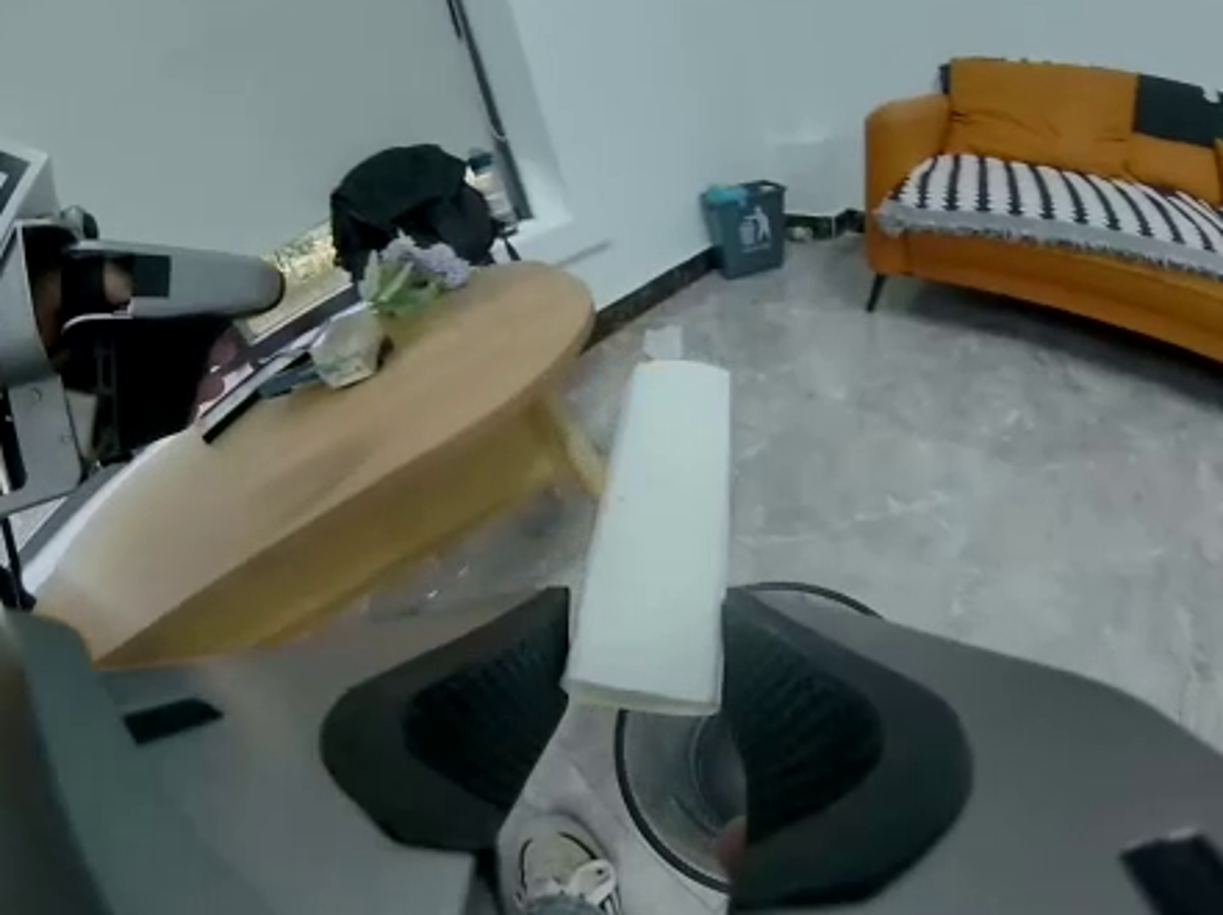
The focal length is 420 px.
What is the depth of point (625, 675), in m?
0.083
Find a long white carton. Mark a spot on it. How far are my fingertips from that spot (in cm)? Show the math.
Where the fingertips would meet: pixel (622, 597), depth ≈ 10.7 cm
Long white carton: pixel (661, 514), depth ≈ 10.2 cm
Forward = object depth - fingertip depth = 10.2 - 10.7 = -0.5 cm
Right of the fingertips ≈ 1.0 cm
Down from the fingertips ≈ -2.5 cm
Distance = √(forward² + right² + down²) = √((-0.5)² + 1.0² + (-2.5)²) = 2.7 cm
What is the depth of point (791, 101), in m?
1.371
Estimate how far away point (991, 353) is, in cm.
83.5
